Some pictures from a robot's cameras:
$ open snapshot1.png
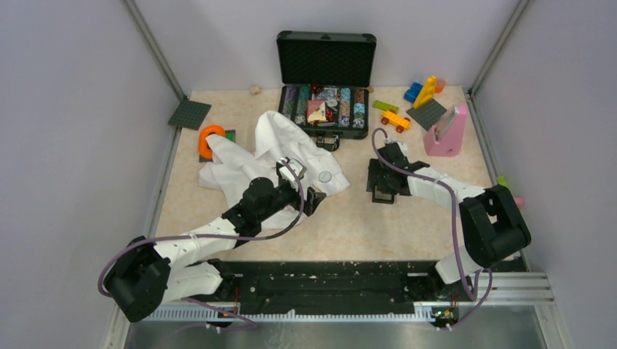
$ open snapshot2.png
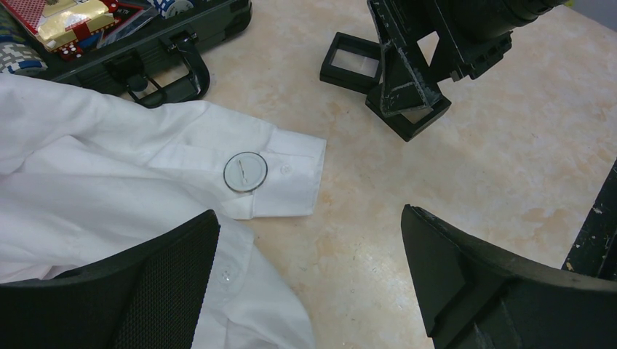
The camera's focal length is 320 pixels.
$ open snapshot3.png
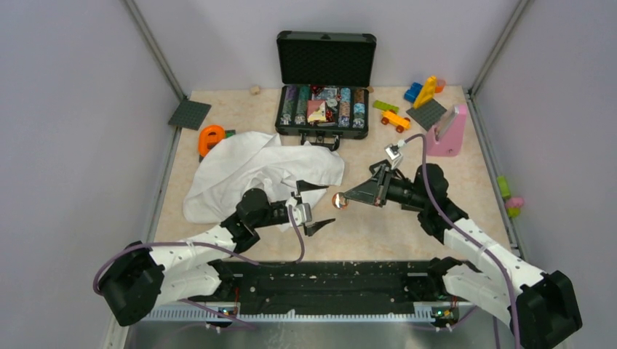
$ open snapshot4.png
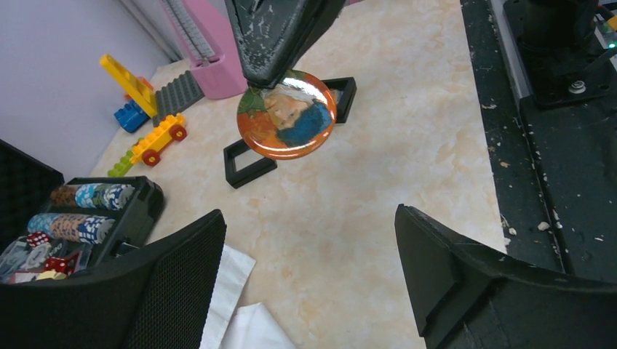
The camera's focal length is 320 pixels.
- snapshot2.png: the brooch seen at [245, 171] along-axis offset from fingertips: 118 mm
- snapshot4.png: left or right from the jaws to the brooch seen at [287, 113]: left
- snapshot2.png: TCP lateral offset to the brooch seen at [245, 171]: 67 mm to the left
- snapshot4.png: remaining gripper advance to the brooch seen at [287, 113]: 25 mm
